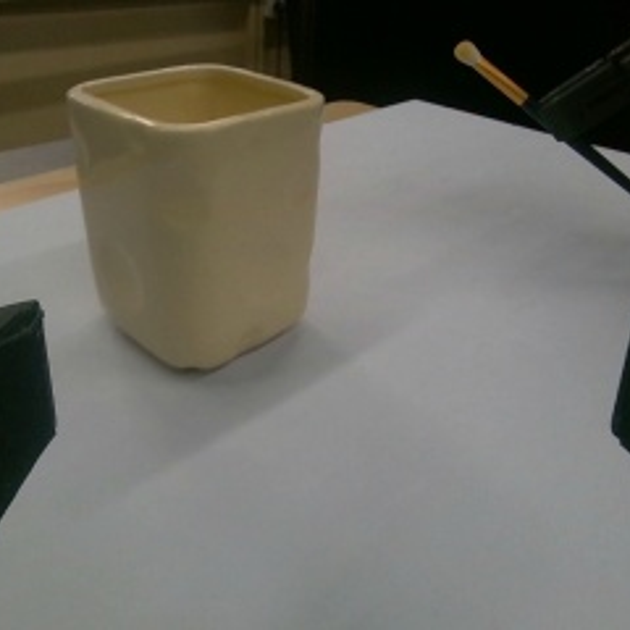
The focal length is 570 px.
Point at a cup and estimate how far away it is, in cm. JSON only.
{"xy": [195, 208], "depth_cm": 20.3}
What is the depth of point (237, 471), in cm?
21.4
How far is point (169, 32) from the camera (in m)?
1.681
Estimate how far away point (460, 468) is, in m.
0.218
